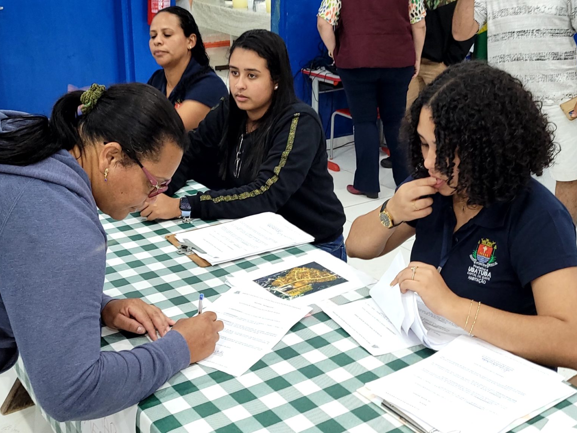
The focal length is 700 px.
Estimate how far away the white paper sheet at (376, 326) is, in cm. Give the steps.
Endpoints: (317, 303), (421, 344)
Real span: about 23.6 cm
Span in pixels = sqrt((421 - 317)^2 + (344 - 303)^2) = 112 px
Distance from the camera = focal length * real span / span in pixels = 700 * 23.6 / 112 = 147.5 cm
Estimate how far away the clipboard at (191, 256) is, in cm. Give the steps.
Endpoints: (167, 234), (207, 267)
Real span: about 13.9 cm
Span in pixels = sqrt((207 - 167)^2 + (267 - 234)^2) = 52 px
Distance from the camera = focal length * real span / span in pixels = 700 * 13.9 / 52 = 187.1 cm
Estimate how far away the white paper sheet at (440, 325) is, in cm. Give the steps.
Endpoints: (416, 298), (466, 334)
Real span: about 12.9 cm
Span in pixels = sqrt((466 - 416)^2 + (334 - 298)^2) = 62 px
Distance from the camera = focal length * real span / span in pixels = 700 * 12.9 / 62 = 145.6 cm
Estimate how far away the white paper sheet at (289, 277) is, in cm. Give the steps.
Endpoints: (228, 277), (369, 282)
Real span: about 34.4 cm
Span in pixels = sqrt((369 - 228)^2 + (282 - 277)^2) = 141 px
Distance from the camera = focal length * real span / span in pixels = 700 * 34.4 / 141 = 170.8 cm
